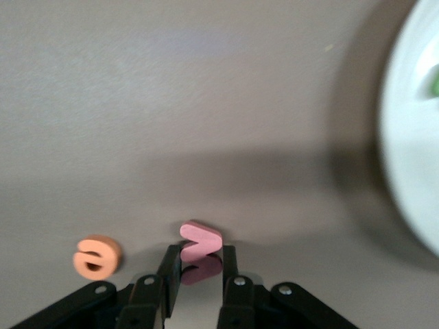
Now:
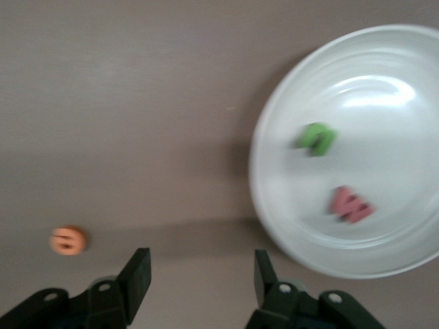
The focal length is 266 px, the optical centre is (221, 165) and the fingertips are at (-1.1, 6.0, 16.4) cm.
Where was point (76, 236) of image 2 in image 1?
[106, 252]
